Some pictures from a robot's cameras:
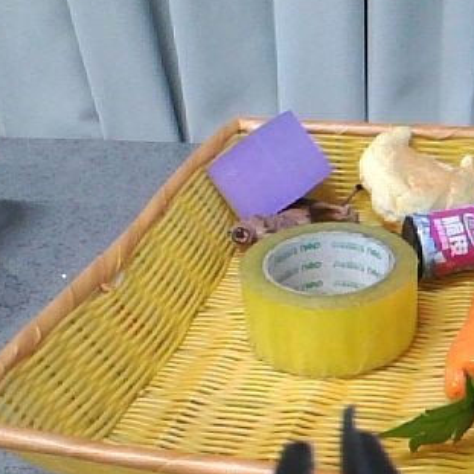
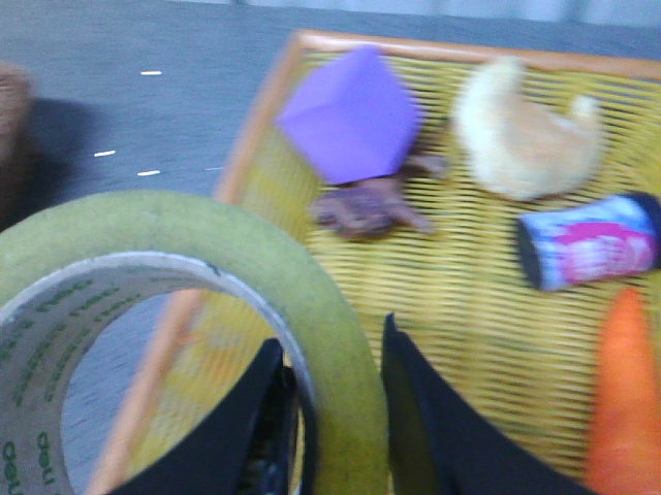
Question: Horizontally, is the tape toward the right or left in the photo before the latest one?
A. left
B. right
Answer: B

